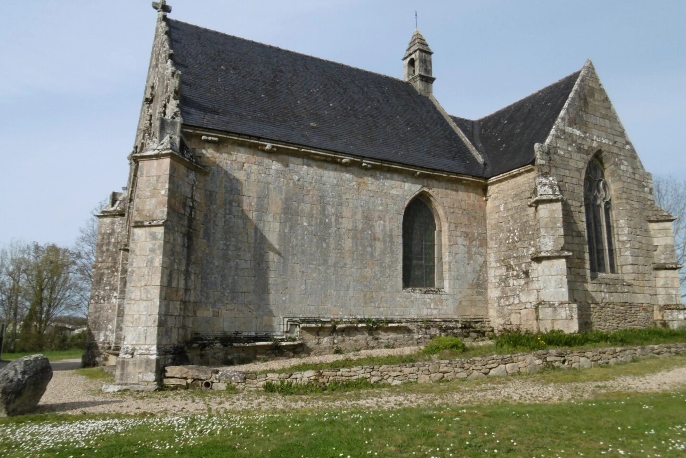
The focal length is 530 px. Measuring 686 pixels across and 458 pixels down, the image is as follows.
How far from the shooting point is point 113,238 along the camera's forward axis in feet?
56.6

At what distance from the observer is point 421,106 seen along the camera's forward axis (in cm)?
2009

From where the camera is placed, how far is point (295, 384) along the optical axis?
10.5m

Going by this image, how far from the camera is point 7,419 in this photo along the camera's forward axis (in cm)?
832

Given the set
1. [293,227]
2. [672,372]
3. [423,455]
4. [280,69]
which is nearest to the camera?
[423,455]

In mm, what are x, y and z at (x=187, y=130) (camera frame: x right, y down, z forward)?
(-3857, -2430, 13103)

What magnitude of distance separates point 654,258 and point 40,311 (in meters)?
30.2

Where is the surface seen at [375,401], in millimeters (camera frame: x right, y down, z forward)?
(584, 3070, 9393)

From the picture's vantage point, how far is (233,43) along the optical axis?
56.4 feet

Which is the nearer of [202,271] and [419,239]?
[202,271]

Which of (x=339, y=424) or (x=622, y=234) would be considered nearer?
(x=339, y=424)

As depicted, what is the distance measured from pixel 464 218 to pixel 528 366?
6.15 meters

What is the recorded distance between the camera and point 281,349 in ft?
43.7

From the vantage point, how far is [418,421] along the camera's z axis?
767 cm

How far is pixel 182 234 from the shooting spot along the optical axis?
1210 centimetres

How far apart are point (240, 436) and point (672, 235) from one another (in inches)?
597

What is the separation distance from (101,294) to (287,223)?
7.27 meters

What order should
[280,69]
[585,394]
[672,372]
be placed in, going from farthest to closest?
[280,69], [672,372], [585,394]

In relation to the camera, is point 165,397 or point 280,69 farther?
point 280,69

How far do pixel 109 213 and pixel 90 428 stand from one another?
437 inches

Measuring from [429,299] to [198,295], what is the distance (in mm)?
6880

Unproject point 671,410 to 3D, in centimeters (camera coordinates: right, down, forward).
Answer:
(512, 282, 814)

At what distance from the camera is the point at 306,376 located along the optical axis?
10.6 m
